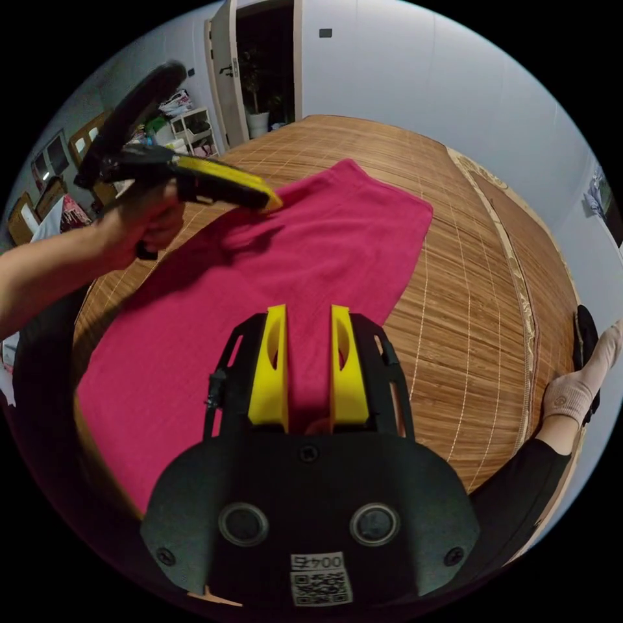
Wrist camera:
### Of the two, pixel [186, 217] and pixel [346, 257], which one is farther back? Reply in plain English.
Pixel [186, 217], it's more distant.

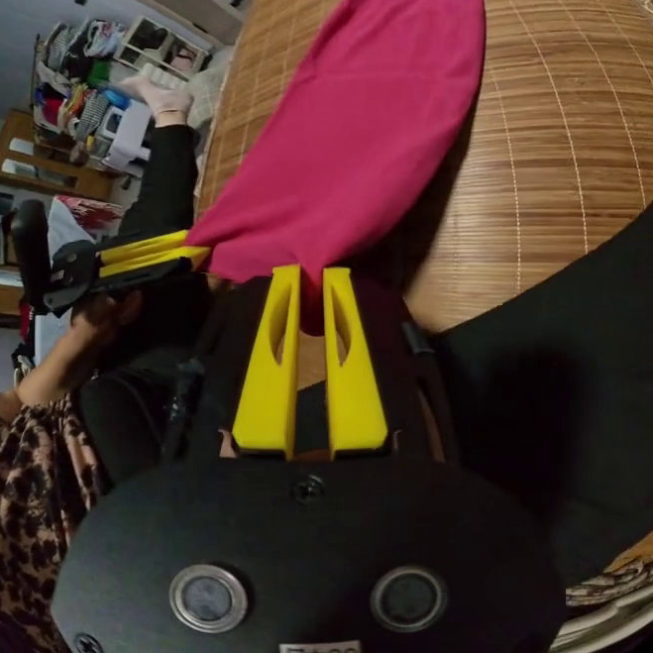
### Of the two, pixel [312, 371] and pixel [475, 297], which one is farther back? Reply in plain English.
Pixel [312, 371], it's more distant.

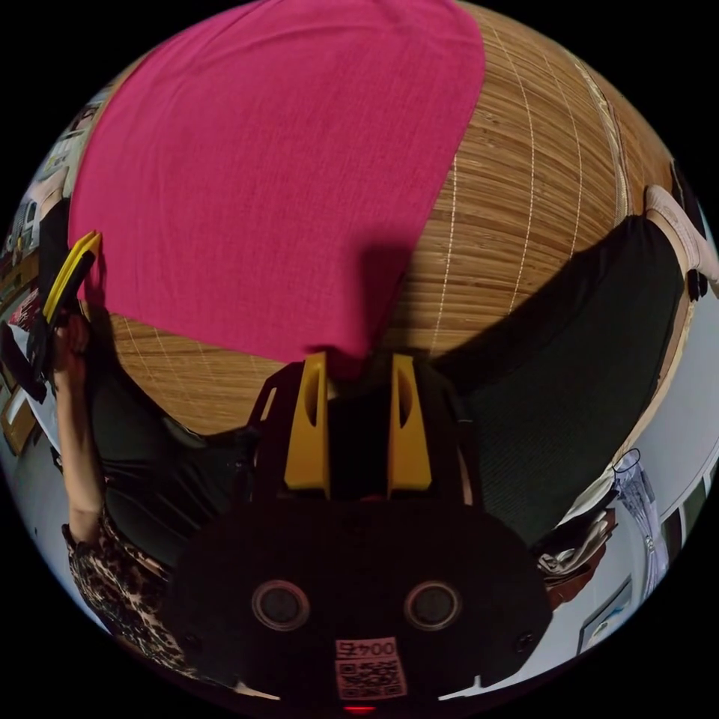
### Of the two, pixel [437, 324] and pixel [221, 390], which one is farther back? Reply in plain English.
Pixel [221, 390], it's more distant.

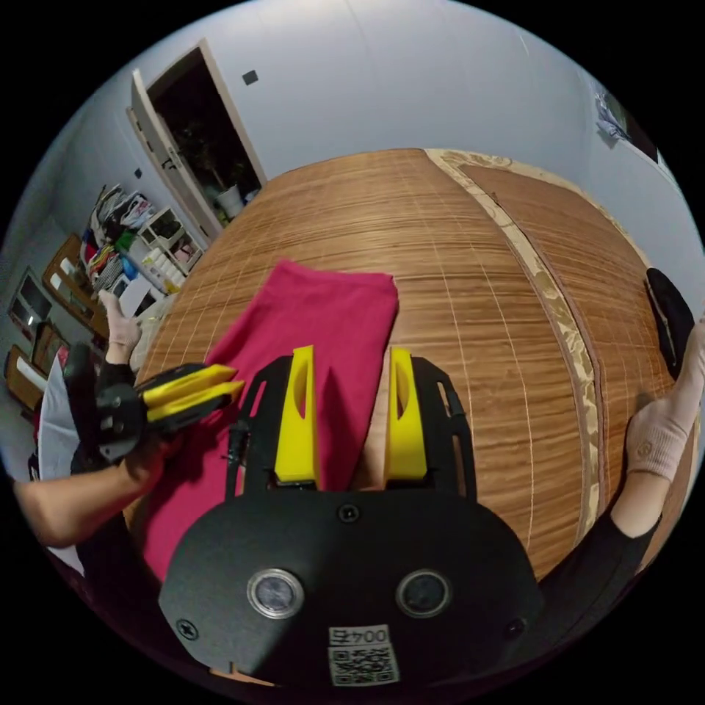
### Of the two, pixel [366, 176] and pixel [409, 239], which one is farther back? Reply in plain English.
Pixel [366, 176], it's more distant.

